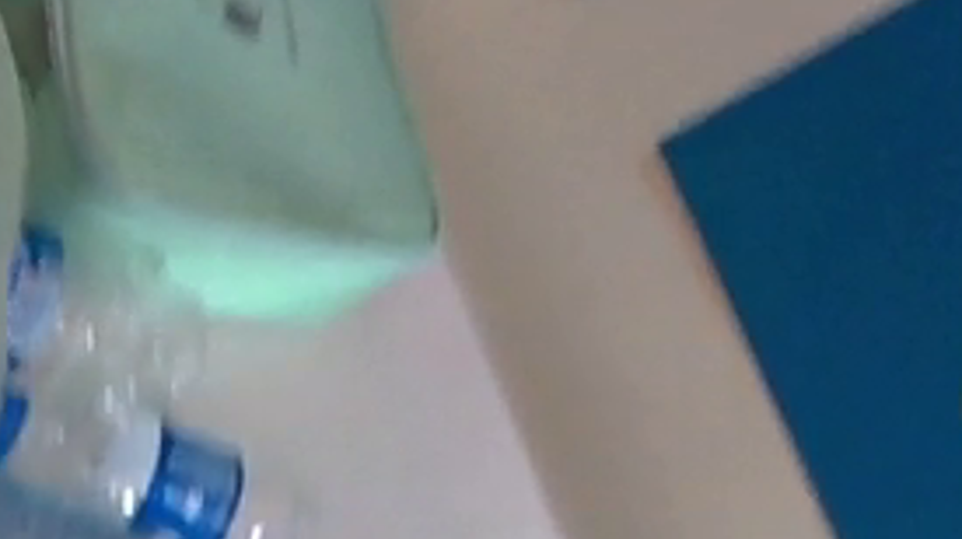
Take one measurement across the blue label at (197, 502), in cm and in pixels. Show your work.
Physical span: about 3.7 cm
Opposite edges: (148, 486), (231, 514)
Span in pixels = sqrt((231 - 148)^2 + (514 - 486)^2) = 88 px
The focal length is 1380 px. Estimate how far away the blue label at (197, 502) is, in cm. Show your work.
Depth = focal length * physical span / span in pixels = 1380 * 3.7 / 88 = 58.0 cm
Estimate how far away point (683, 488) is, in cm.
84.3
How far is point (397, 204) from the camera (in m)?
0.693
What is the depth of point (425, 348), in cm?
80.1
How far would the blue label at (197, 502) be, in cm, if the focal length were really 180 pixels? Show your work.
Depth = focal length * physical span / span in pixels = 180 * 3.7 / 88 = 7.6 cm
